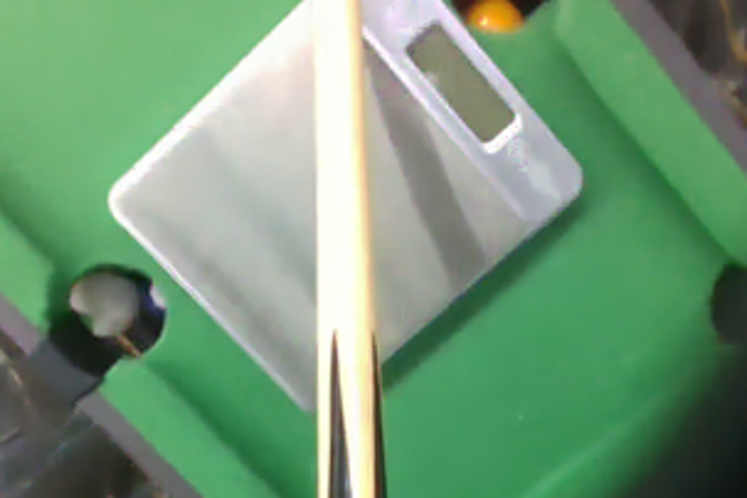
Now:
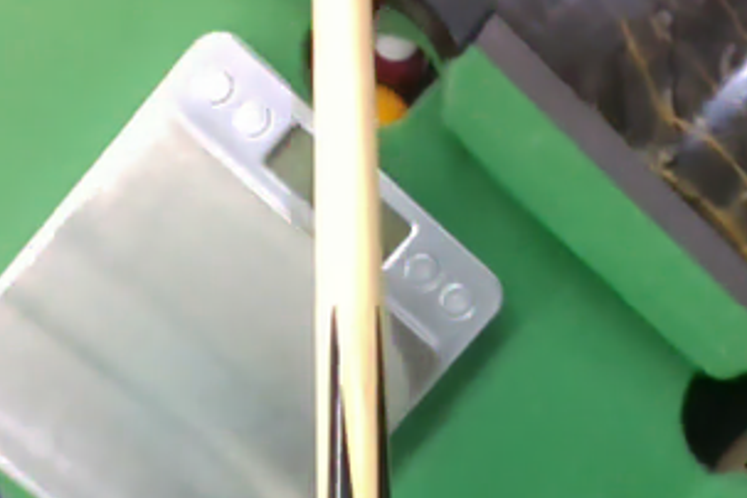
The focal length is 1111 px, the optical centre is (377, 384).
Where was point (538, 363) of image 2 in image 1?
[603, 242]
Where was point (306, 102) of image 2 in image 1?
[447, 7]
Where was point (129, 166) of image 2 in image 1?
[300, 40]
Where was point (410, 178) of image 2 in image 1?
[521, 76]
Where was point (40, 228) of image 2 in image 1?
[219, 82]
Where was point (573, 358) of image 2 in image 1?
[631, 242]
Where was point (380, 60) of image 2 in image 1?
out of view
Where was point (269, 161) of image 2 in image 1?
[411, 52]
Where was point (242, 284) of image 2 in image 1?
[377, 148]
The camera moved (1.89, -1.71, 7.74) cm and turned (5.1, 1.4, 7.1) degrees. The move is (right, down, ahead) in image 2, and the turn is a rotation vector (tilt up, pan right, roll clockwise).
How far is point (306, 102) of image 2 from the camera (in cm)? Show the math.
Same point in image 1: (447, 7)
Lens distortion: small
Corrected for the turn = (447, 7) rotated by (-5.1, -1.4, -7.1) degrees = (379, 110)
Shift in x = 379 - 306 = 73 px
Pixels from centre = 379 - 377 = 2 px
Depth = (focal length * move right - pixels from centre * move ahead) / shift = (1111 * 1.89 - 2 * 7.74) / 73 = (2099.79 - 15.48) / 73 = 2084.31 / 73 = 28.6 cm
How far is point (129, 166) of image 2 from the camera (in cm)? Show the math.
Same point in image 1: (300, 40)
Lens distortion: small
Corrected for the turn = (300, 40) rotated by (-5.1, -1.4, -7.1) degrees = (240, 158)
Shift in x = 240 - 129 = 111 px
Pixels from centre = 240 - 377 = -137 px
Depth = (focal length * move right - pixels from centre * move ahead) / shift = (1111 * 1.89 - (-137) * 7.74) / 111 = (2099.79 - (-1060.38)) / 111 = 3160.17 / 111 = 28.5 cm
